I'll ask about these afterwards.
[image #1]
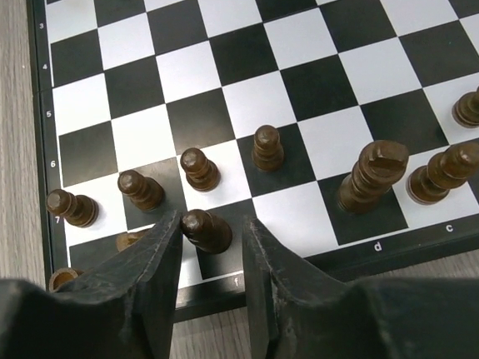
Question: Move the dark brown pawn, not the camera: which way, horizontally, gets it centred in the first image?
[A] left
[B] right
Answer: B

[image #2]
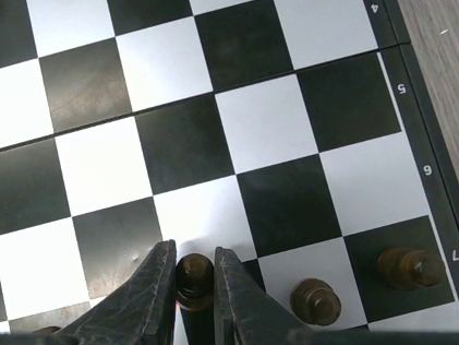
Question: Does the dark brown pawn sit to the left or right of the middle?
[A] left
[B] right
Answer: B

